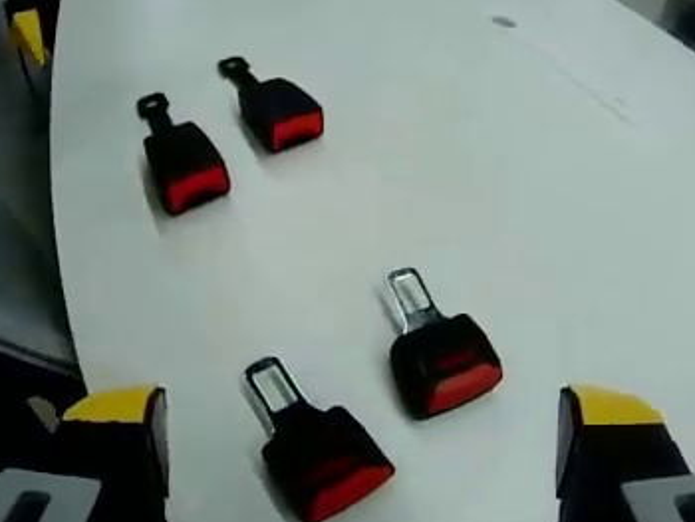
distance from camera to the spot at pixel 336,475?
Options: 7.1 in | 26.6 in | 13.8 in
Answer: 7.1 in
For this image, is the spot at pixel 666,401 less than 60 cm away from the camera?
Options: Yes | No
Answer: Yes
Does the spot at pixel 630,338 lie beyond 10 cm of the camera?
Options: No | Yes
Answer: Yes
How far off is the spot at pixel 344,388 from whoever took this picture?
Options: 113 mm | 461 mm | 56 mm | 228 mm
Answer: 228 mm
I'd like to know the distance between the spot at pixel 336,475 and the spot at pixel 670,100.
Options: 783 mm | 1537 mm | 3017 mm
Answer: 783 mm
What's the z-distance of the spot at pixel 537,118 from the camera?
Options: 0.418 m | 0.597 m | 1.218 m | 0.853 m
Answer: 0.418 m
